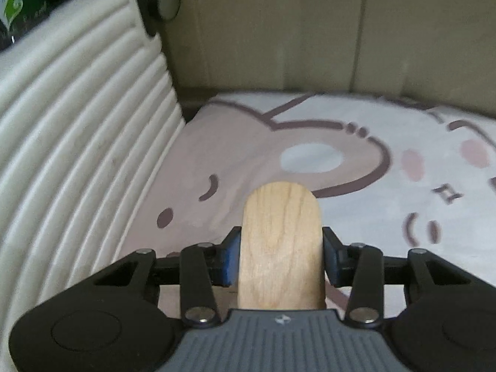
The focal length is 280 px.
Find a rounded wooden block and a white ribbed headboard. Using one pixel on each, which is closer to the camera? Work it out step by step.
Rounded wooden block: at (281, 232), depth: about 13.3 cm
White ribbed headboard: at (66, 128), depth: about 16.1 cm
Comparison: 13.3 < 16.1
Closer to the camera: rounded wooden block
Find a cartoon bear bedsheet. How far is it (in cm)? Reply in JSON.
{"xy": [357, 158], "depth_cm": 29.4}
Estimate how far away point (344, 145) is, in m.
0.306
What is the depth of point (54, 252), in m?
0.152
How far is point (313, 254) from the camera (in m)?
0.126
